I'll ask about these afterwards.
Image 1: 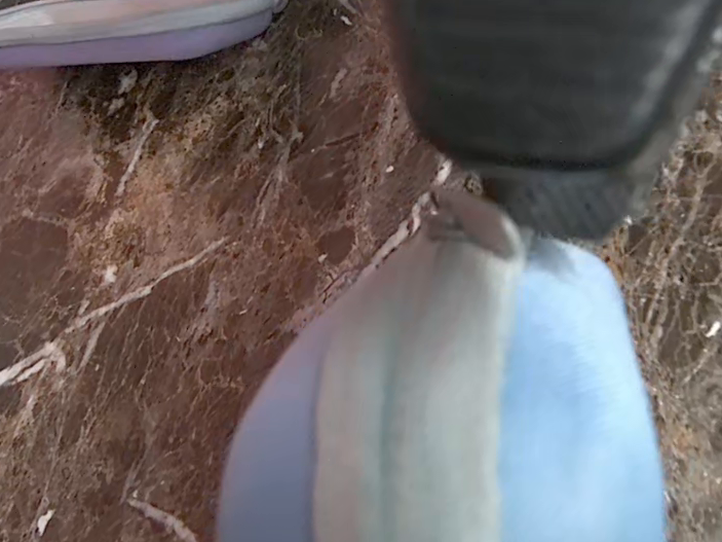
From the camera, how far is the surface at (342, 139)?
32.3 centimeters, roughly.
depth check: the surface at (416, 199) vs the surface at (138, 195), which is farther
The surface at (138, 195) is further.
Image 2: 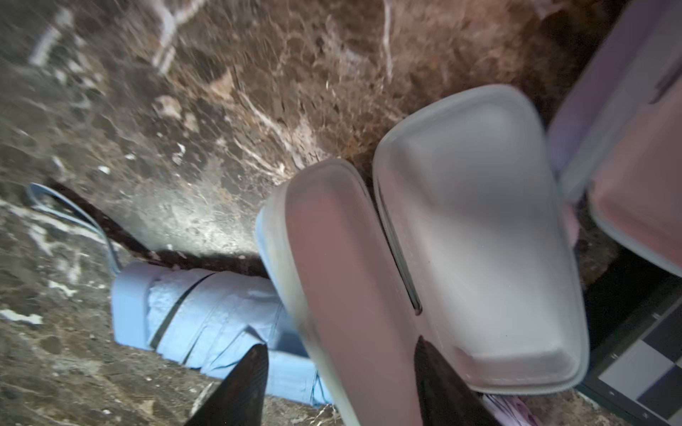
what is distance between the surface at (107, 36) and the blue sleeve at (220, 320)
approx 16.8 centimeters
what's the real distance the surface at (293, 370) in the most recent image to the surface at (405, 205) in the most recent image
The distance is about 11.5 centimeters.
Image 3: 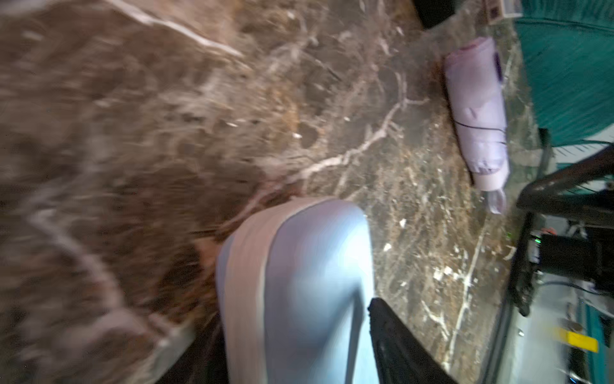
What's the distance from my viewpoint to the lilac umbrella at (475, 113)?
The camera is 22.9 centimeters from the lilac umbrella at (475, 113).
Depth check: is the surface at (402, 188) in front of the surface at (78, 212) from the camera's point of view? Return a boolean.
False
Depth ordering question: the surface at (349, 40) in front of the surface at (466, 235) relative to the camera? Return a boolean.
True
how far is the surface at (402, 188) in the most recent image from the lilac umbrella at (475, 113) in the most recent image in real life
The distance is about 12.3 centimeters.
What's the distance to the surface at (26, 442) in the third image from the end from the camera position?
33.3 centimeters.
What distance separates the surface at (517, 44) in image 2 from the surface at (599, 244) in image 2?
I get 13.6 centimeters.
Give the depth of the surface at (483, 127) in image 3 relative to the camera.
That's 23.2 centimeters.
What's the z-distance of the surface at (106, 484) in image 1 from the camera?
Maybe 30.8 centimeters.
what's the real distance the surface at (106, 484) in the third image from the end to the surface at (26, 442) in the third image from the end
It's about 5.1 centimeters.
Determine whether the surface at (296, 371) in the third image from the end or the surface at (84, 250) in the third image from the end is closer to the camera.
The surface at (296, 371) in the third image from the end.
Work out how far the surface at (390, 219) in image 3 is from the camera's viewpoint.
18.7 centimeters, roughly.
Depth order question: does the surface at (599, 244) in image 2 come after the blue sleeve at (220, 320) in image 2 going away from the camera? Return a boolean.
True
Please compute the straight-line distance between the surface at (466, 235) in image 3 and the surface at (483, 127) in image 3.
About 12.2 centimeters apart.
